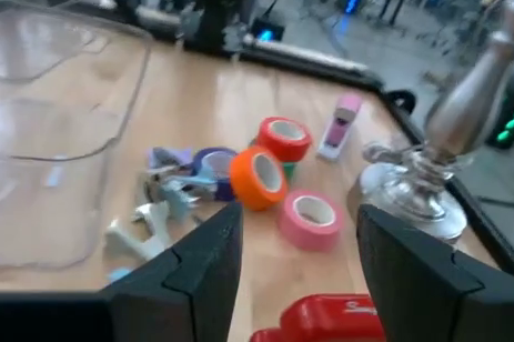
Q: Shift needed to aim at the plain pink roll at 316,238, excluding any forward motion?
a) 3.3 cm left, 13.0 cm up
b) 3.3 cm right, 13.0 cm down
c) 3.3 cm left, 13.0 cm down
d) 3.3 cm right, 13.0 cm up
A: b
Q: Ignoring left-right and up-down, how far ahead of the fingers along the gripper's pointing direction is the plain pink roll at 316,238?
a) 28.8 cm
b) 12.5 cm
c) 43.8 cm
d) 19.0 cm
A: d
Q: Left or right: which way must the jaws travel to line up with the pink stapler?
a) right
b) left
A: a
